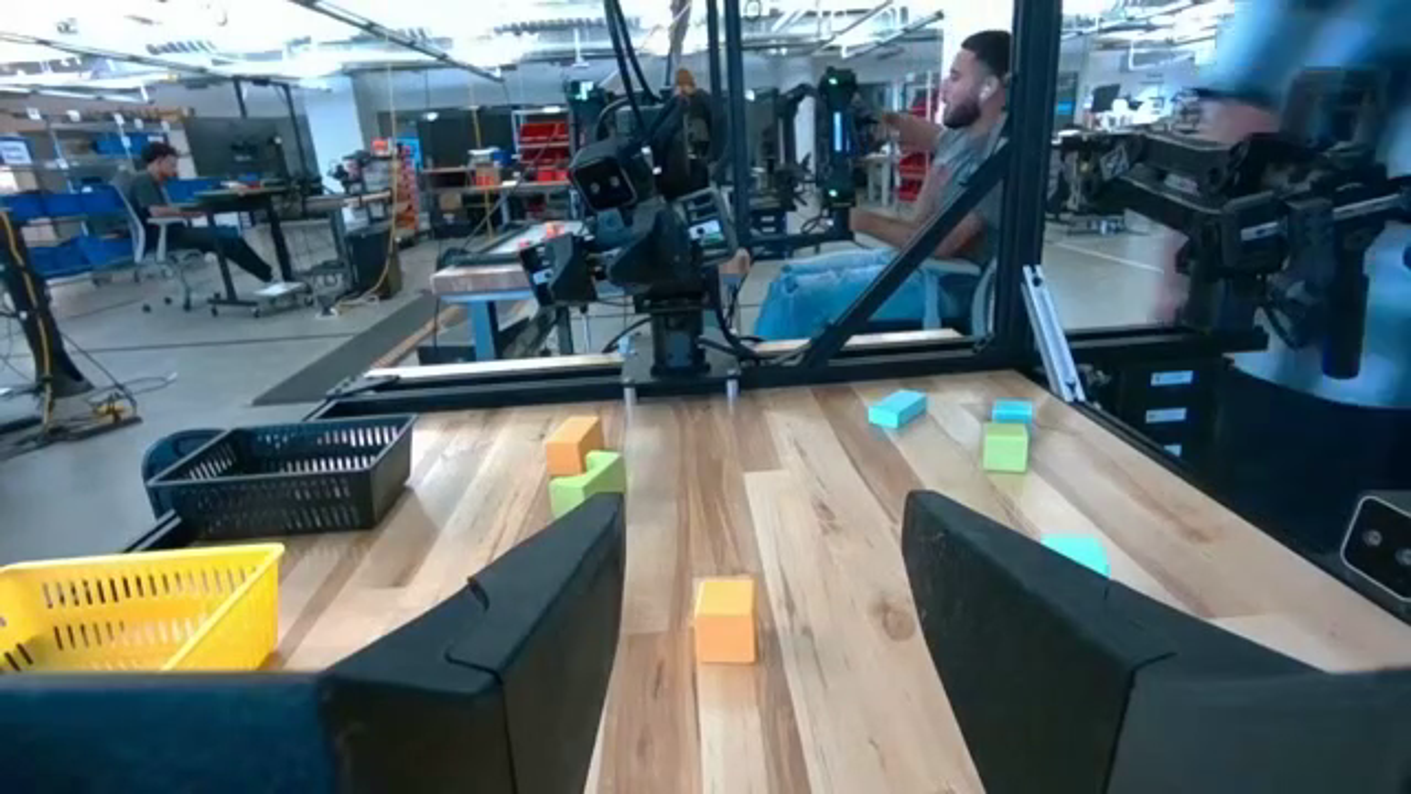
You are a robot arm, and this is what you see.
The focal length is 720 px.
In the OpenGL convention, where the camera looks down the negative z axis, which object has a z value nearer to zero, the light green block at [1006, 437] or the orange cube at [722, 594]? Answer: the orange cube
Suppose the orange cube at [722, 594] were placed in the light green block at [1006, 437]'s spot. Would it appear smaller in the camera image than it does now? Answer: yes
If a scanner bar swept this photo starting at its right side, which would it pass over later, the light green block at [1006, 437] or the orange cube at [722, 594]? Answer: the orange cube
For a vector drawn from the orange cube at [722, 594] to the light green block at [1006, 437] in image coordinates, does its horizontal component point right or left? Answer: right
